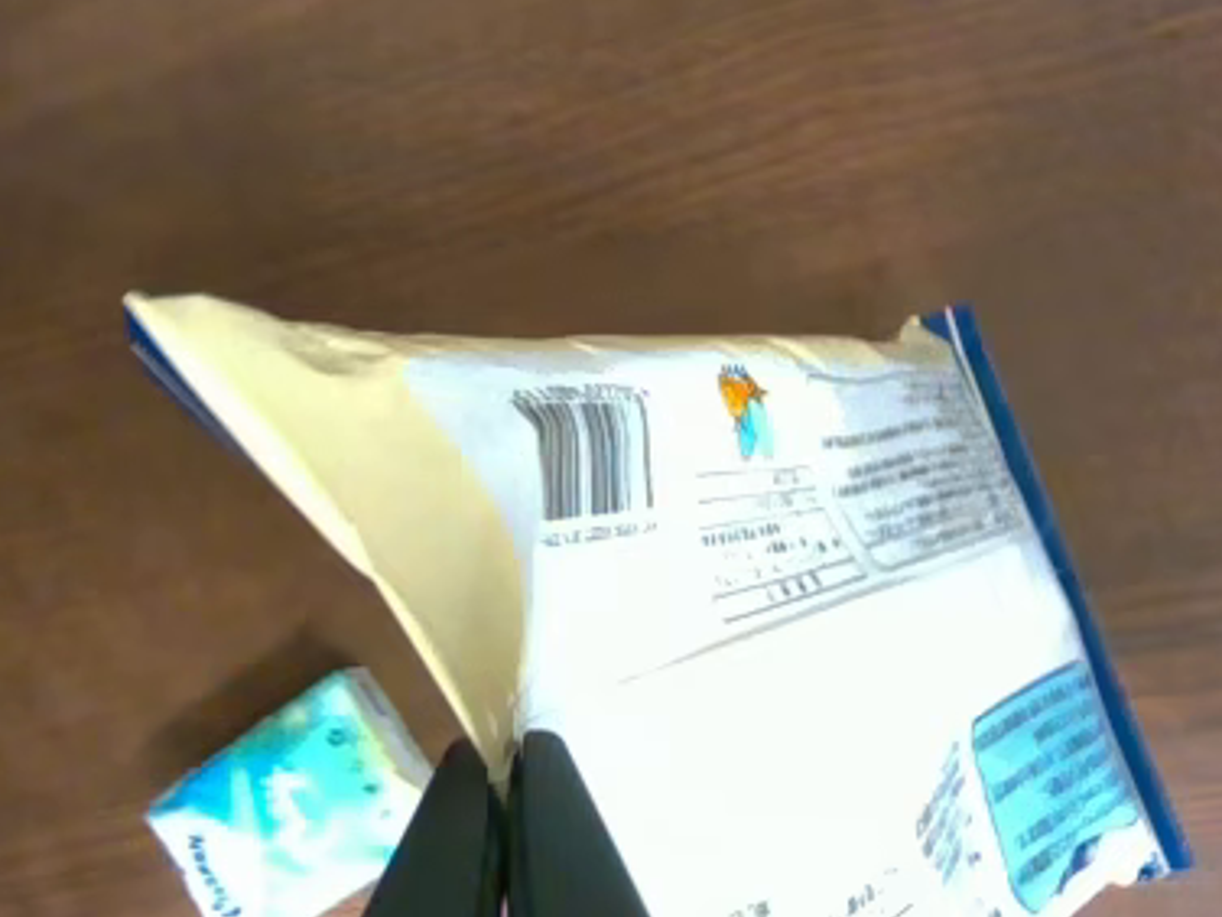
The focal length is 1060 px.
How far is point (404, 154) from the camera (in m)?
0.335
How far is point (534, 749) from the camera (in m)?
0.087
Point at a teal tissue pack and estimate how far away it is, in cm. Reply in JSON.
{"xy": [277, 824], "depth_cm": 29.2}
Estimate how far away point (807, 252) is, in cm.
29.9
